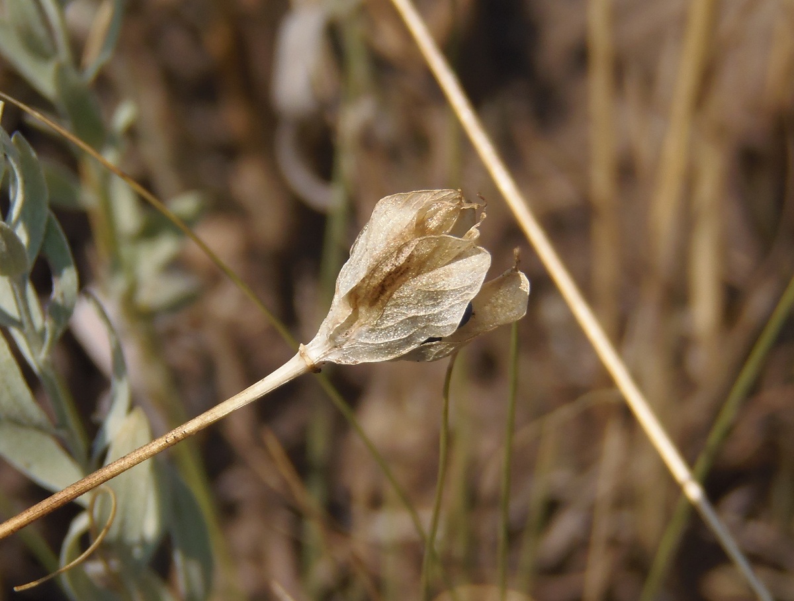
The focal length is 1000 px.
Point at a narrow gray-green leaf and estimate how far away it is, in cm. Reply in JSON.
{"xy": [115, 385], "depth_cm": 8.9}
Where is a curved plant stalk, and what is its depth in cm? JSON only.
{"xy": [90, 547], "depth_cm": 8.4}
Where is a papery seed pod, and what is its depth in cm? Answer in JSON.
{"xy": [414, 285], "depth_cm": 7.5}
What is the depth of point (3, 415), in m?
0.085
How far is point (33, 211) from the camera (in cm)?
8.2
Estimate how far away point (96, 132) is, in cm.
11.8
